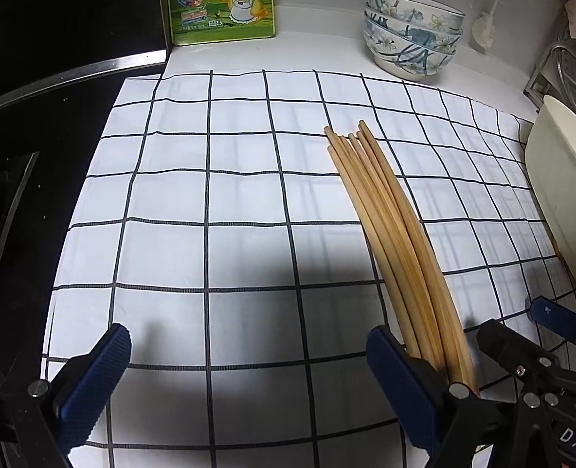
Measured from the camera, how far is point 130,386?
11.1 cm

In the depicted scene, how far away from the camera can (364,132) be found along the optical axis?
0.730 feet

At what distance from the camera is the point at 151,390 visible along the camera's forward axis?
0.369 feet

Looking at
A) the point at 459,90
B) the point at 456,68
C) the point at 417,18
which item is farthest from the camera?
the point at 456,68

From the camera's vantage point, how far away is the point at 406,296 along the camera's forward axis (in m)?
0.16

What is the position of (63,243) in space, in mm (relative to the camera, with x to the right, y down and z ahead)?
(-139, 5, 148)

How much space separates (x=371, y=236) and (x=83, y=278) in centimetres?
16.3

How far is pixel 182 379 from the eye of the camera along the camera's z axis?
11.9cm

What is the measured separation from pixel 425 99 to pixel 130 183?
280 mm

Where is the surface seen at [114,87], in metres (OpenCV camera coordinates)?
(-0.169, -0.151, 0.236)

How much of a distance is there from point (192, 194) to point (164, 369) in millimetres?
101

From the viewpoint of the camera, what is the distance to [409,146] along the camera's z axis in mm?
228

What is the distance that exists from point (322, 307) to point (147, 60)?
304 mm

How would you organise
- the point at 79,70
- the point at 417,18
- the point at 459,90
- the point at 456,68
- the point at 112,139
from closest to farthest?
the point at 112,139 < the point at 417,18 < the point at 79,70 < the point at 459,90 < the point at 456,68

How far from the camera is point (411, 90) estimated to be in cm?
25.9

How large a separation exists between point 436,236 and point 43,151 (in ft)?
1.05

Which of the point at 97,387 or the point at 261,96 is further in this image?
the point at 261,96

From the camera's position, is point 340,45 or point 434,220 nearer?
point 434,220

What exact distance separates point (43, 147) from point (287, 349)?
0.26 meters

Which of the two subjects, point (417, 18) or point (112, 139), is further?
point (417, 18)

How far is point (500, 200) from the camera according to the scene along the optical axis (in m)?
0.22

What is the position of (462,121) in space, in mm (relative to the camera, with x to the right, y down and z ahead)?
(193, -121, 266)

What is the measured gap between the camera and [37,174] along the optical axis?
172 mm
